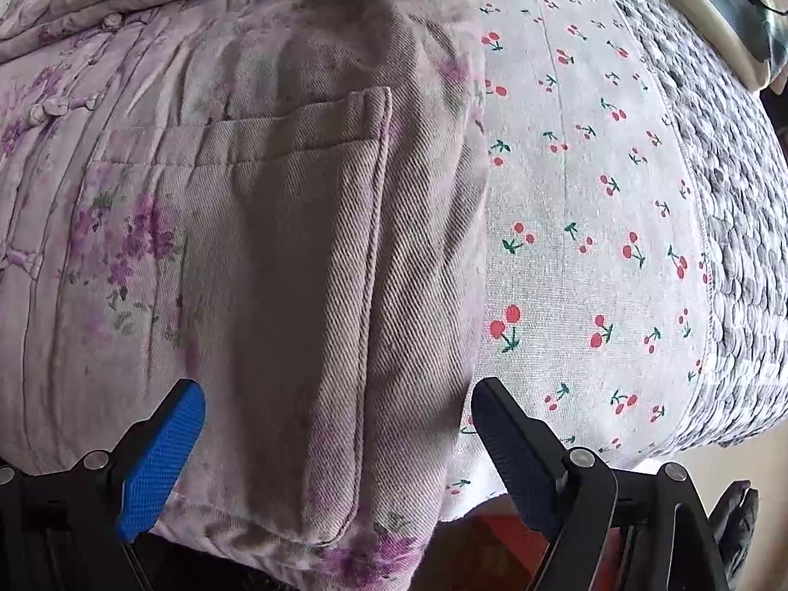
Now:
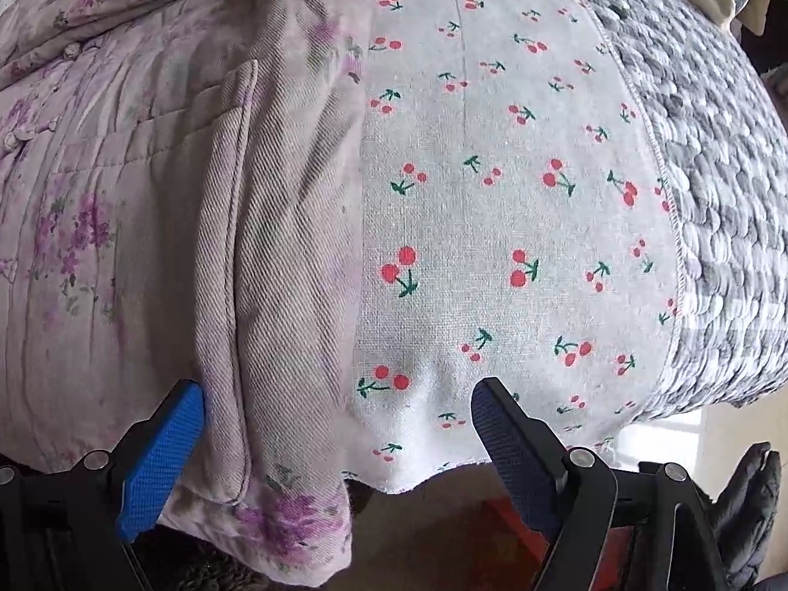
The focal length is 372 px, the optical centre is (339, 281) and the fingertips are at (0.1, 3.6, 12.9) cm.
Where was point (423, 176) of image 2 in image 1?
[531, 237]
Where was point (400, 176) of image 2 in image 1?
[510, 234]
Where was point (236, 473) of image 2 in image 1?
[338, 520]
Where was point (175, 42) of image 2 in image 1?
[252, 34]
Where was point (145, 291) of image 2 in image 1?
[228, 321]
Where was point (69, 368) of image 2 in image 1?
[116, 391]
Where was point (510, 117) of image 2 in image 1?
[601, 187]
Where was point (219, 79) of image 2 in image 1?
[330, 94]
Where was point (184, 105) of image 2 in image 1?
[277, 112]
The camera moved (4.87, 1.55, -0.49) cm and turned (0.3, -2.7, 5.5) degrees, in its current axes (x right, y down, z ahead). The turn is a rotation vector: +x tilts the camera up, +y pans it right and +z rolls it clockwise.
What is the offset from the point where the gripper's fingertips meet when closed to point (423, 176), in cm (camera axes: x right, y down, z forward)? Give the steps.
Same point in image 1: (531, 237)
Lens distortion: too large to triangulate
Estimated depth ≈ 13.5 cm
Right of the camera ≈ 3.2 cm
Down from the camera ≈ -4.0 cm
Offset = (right, down, depth) - fingertips = (3.2, -4.0, 13.5) - (0.1, 3.6, 12.9) = (3.1, -7.6, 0.6) cm
If I closed now, would that point be between the fingertips? no
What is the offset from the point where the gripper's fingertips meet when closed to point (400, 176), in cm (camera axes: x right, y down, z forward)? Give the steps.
Same point in image 1: (510, 234)
Lens distortion: too large to triangulate
Estimated depth ≈ 13.6 cm
Right of the camera ≈ 2.3 cm
Down from the camera ≈ -4.0 cm
Offset = (right, down, depth) - fingertips = (2.3, -4.0, 13.6) - (0.1, 3.6, 12.9) = (2.2, -7.6, 0.7) cm
If I closed now, would that point be between the fingertips? no
